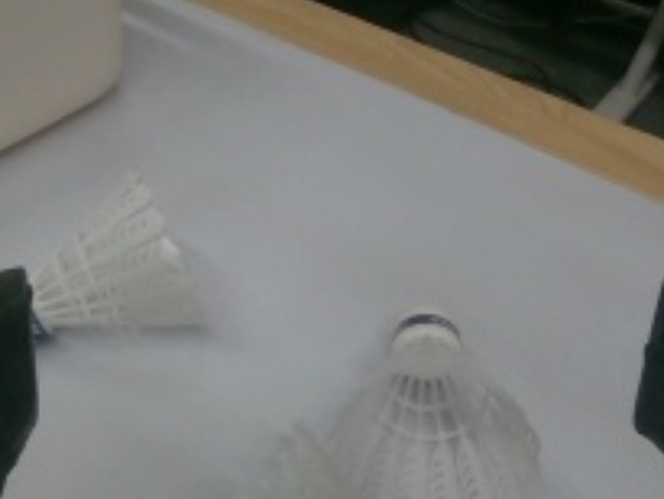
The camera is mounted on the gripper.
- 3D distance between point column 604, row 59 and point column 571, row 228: 1659 mm
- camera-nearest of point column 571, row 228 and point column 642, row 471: point column 642, row 471
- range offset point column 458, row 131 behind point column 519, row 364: 111 mm
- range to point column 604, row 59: 1847 mm
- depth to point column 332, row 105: 404 mm
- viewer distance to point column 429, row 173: 372 mm
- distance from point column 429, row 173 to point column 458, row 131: 45 mm
